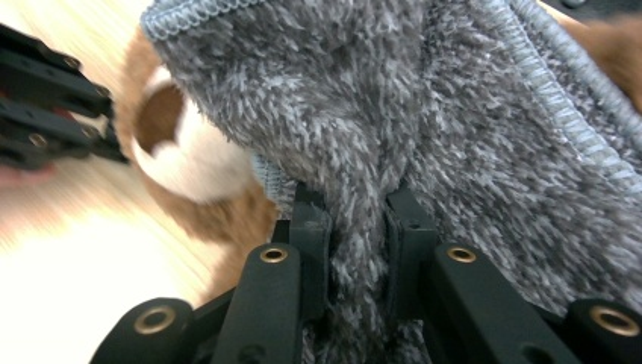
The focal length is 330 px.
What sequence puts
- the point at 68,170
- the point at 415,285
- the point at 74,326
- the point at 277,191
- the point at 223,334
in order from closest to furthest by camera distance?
the point at 223,334 → the point at 415,285 → the point at 277,191 → the point at 74,326 → the point at 68,170

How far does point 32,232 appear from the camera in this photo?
0.20 meters

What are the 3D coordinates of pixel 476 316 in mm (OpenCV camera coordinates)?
(25, 22, 54)

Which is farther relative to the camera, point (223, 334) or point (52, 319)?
point (52, 319)

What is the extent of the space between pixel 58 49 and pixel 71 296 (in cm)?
18.9

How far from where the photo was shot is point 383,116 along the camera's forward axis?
0.09m

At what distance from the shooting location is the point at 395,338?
3.40 inches

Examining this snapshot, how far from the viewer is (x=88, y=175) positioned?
0.21 m

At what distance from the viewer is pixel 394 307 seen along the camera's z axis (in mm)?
80

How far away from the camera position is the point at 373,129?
0.09m

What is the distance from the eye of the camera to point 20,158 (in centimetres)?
18.1

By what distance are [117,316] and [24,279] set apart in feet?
0.19

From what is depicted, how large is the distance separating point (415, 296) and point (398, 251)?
0.041ft

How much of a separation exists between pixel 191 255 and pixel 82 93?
123 mm

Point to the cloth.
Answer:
(424, 114)

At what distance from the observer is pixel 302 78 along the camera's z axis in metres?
0.09

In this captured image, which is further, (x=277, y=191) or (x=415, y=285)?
(x=277, y=191)

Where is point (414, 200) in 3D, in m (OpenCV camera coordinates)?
(0.025, 0.005, 0.088)
